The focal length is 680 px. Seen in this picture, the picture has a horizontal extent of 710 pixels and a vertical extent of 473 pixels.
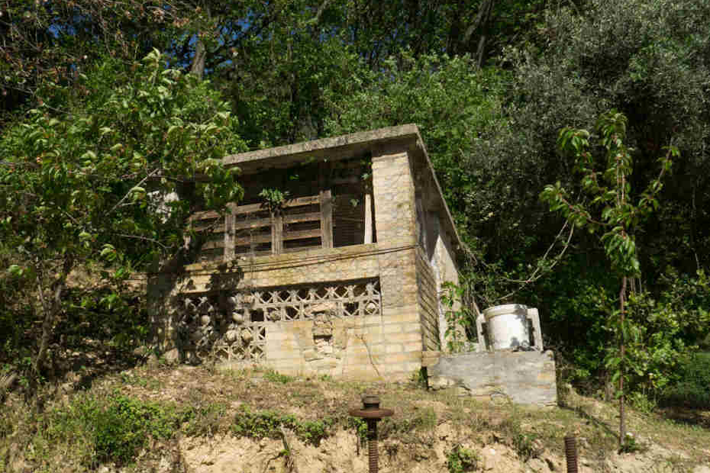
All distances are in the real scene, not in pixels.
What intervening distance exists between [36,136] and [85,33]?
1.60 meters

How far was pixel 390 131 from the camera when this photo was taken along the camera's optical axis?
382 inches

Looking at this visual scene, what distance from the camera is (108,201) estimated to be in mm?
7707

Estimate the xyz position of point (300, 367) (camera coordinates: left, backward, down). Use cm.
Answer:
(77, -915, 179)

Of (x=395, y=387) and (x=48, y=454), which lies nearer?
(x=48, y=454)

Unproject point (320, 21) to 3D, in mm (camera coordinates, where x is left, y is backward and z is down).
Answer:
(1213, -21140, -6381)

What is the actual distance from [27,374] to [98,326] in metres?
1.88

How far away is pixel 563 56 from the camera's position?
15192 millimetres

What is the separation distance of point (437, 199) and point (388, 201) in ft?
8.64

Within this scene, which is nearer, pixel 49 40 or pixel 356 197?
pixel 49 40

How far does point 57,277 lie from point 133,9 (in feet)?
11.4

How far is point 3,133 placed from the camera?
9269 millimetres

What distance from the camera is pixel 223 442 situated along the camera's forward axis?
21.5 ft

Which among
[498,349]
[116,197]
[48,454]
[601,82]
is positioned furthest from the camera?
[601,82]

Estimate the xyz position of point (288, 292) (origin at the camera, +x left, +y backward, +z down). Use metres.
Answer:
(0.97, -9.51, 0.80)

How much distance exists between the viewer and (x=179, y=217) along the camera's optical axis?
9.16 meters

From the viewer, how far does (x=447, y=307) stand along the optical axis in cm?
1231

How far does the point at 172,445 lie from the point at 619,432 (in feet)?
14.1

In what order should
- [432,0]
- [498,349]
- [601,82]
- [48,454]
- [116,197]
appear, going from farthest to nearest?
[432,0]
[601,82]
[498,349]
[116,197]
[48,454]

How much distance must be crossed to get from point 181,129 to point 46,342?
296cm

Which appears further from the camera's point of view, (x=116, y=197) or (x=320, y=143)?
(x=320, y=143)

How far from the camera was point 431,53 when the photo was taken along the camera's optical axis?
19.2 meters

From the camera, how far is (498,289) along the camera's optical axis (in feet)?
50.0
